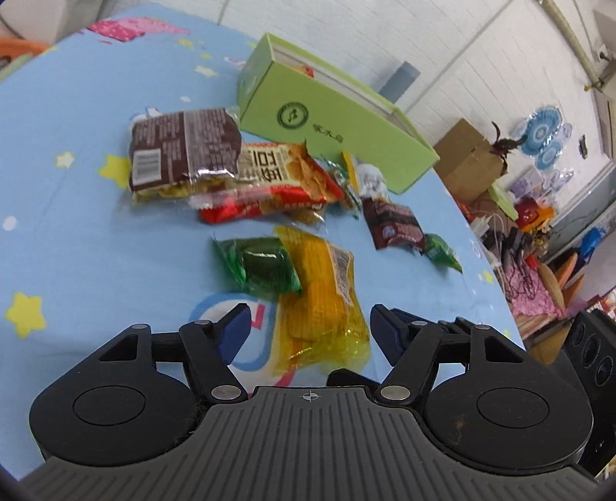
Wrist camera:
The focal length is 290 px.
Guess how far the surface at 348,113 is from the lens. A rough figure will do.
About 31 centimetres

For this image, determine the depth of the surface at 423,351. A rough figure will do.
About 8 centimetres

How far away from the viewer does the surface at 214,254 sit? A rough figure will do.
About 19 centimetres

Say which is more distant from the camera: the surface at 416,346 or the surface at 333,227.
The surface at 333,227

